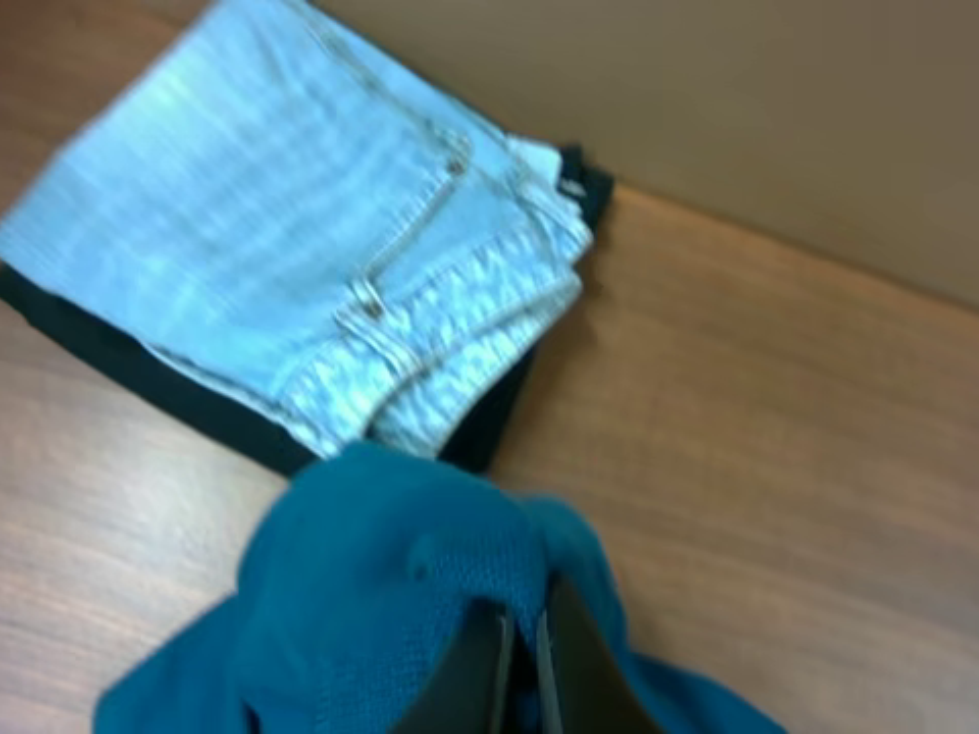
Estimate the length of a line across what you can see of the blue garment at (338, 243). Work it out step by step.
Actual size: about 27.4 cm
Opposite edges: (111, 106), (522, 354)
Apparent size = sqrt((522 - 111)^2 + (354 - 106)^2) = 480 px
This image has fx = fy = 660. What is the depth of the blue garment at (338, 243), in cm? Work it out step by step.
Distance = focal length * actual size / apparent size = 660 * 27.4 / 480 = 37.7 cm
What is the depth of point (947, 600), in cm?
39.8
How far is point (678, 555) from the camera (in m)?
0.39
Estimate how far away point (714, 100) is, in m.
0.39
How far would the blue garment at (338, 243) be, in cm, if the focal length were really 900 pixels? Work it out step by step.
Distance = focal length * actual size / apparent size = 900 * 27.4 / 480 = 51.4 cm
